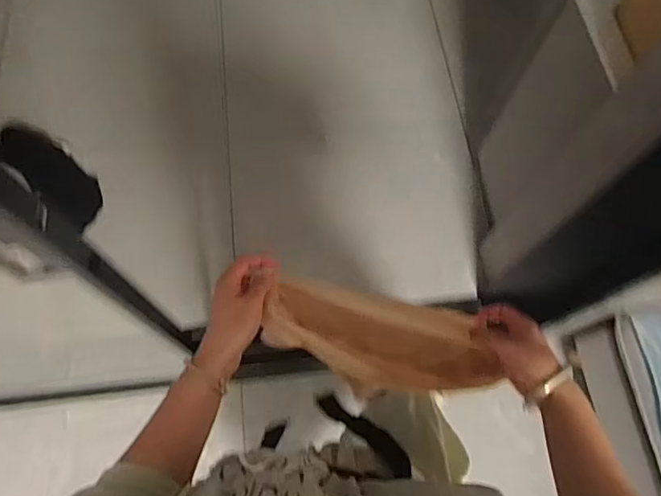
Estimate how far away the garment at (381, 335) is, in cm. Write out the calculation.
Endpoints: (261, 323), (504, 375)
Real size: about 28.7 cm
Size in pixels = sqrt((504 - 261)^2 + (375 - 323)^2) = 249 px
Focal length: about 520 px
Depth = focal length * real size / size in pixels = 520 * 28.7 / 249 = 59.9 cm
